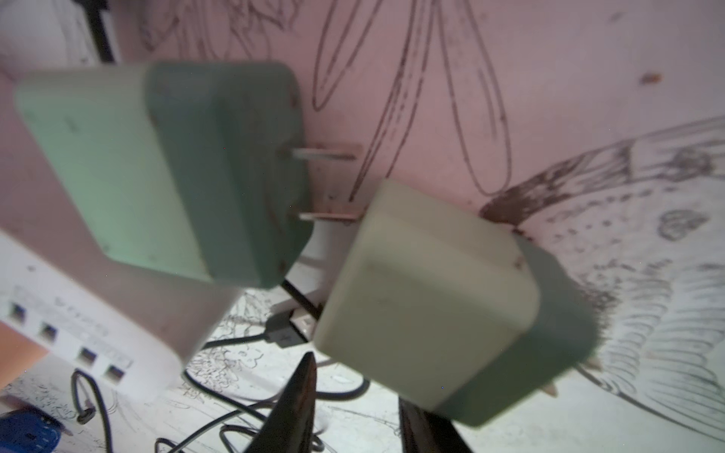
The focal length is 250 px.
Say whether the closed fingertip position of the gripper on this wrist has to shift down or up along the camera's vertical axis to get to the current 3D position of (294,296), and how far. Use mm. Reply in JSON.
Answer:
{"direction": "up", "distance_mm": 28}

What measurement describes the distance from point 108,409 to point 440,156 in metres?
0.306

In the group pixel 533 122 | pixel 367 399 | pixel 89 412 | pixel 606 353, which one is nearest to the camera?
pixel 533 122

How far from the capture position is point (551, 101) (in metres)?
0.050

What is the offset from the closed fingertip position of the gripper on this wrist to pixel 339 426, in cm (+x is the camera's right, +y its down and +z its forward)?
(-0.9, 5.0, 3.9)

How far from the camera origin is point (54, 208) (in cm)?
6.5

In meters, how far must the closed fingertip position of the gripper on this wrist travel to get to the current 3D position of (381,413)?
0.043

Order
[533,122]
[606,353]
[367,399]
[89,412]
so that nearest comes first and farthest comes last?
[533,122] < [606,353] < [367,399] < [89,412]

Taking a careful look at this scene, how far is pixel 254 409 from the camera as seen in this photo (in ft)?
0.467

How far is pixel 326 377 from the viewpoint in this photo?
0.114m

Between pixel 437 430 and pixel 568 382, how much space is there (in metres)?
0.057

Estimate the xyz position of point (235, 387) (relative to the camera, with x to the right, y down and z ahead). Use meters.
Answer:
(-0.065, 0.084, 0.138)

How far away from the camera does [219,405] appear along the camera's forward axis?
154mm

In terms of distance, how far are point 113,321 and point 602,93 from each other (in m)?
0.120

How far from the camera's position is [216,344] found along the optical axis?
0.382ft

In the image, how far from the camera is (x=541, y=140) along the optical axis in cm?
5.4

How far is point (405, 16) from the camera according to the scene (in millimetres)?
49

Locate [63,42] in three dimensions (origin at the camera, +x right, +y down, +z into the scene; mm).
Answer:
(-75, -43, 65)

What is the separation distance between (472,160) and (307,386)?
0.076m

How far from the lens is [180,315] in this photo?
71mm

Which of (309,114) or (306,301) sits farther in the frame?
(306,301)

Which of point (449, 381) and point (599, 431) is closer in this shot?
point (449, 381)

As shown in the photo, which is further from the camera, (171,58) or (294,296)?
(294,296)

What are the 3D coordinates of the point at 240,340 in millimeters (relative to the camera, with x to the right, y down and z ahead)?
(-50, 48, 112)

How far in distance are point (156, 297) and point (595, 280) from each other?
116 millimetres

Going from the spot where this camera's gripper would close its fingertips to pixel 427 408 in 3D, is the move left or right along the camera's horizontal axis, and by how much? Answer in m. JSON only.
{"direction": "right", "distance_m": 0.016}

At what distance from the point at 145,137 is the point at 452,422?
0.284 feet
